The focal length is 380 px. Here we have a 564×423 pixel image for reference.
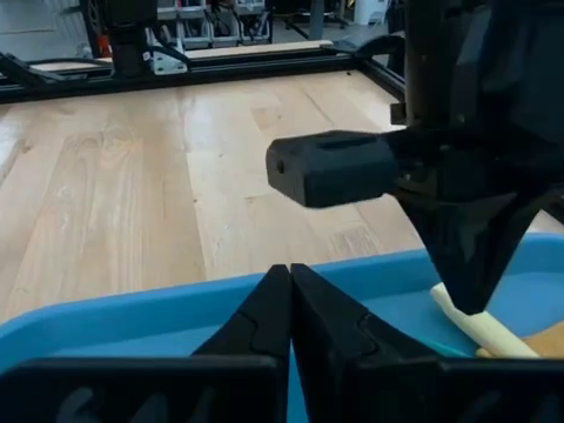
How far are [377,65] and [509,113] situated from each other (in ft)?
1.667

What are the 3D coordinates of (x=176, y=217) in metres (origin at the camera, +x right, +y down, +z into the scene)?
(-0.093, 0.006, 0.327)

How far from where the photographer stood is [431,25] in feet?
0.486

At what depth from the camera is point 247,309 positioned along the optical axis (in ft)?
0.243

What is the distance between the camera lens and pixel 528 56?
0.133m

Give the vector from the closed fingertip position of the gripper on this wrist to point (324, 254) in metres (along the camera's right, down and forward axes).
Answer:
(0.031, 0.014, 0.188)

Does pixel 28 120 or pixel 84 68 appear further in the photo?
pixel 84 68

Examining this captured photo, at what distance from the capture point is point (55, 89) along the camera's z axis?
1.729ft

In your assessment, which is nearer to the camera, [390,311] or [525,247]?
[390,311]

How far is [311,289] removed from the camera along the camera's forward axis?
8.7 cm

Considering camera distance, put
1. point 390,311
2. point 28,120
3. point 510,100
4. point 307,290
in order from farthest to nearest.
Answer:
point 28,120
point 390,311
point 510,100
point 307,290

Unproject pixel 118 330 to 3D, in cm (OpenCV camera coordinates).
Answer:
(-10.2, 7.4, 22.6)

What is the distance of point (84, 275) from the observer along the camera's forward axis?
270 mm

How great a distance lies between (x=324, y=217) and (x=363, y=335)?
0.269 metres

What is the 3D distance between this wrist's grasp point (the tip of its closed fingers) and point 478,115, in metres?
0.097

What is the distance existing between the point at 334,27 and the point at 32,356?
13.315 feet

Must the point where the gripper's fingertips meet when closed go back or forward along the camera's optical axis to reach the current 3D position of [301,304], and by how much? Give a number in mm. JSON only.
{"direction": "back", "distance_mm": 26}

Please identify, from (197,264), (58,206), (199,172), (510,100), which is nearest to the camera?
(510,100)

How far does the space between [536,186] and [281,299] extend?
5.36 inches

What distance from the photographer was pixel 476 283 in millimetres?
188

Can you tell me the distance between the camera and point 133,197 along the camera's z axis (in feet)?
1.142

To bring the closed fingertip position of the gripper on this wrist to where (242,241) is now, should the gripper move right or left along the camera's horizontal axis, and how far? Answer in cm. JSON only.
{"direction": "left", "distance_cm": 3.4}

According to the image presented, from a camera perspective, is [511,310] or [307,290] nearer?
[307,290]

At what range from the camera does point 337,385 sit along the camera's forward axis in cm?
6.4

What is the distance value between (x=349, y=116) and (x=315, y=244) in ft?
0.816

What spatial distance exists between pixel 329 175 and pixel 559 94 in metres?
0.075

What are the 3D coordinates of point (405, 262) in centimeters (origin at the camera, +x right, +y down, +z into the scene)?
(8.4, 3.5, 26.5)
